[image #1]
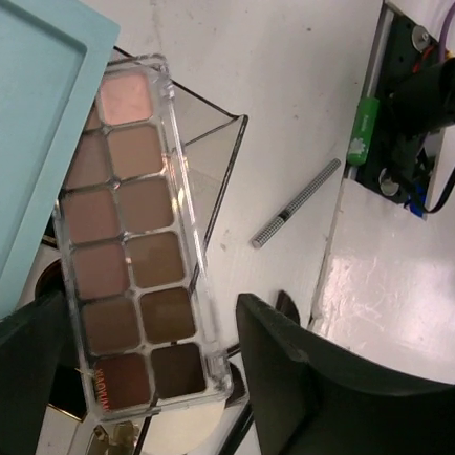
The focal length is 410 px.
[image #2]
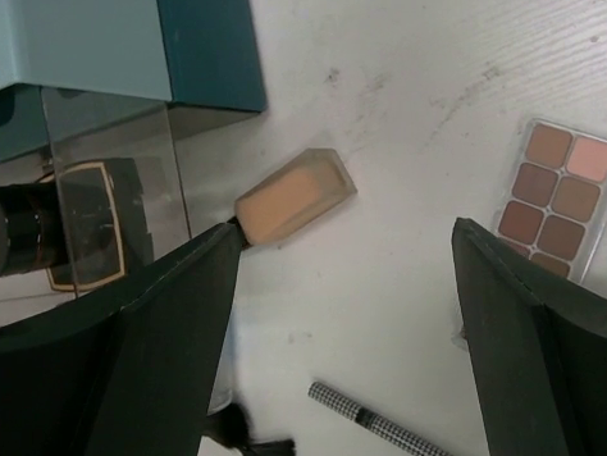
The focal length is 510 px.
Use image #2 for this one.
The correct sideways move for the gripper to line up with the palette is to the right.
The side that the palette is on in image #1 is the left.
